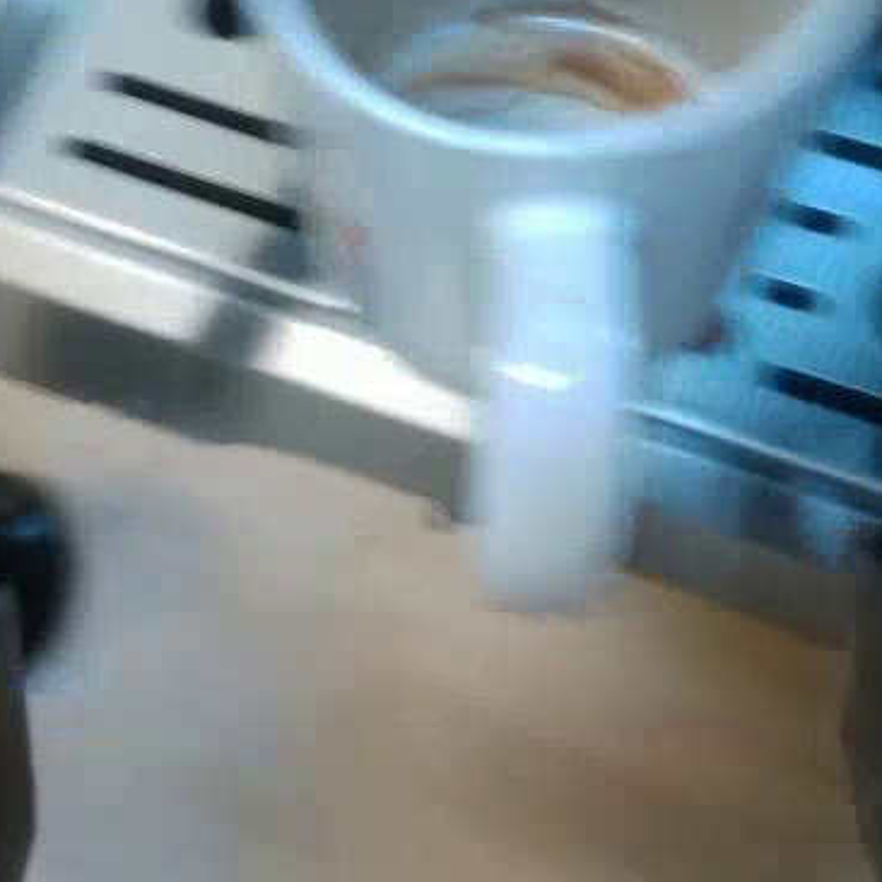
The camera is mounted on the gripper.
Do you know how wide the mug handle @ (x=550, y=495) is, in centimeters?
1.7 cm
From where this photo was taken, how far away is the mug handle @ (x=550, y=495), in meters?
0.173 m
